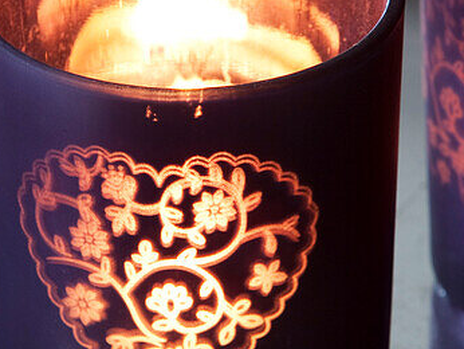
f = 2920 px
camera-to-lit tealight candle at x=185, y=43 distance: 43.3 cm
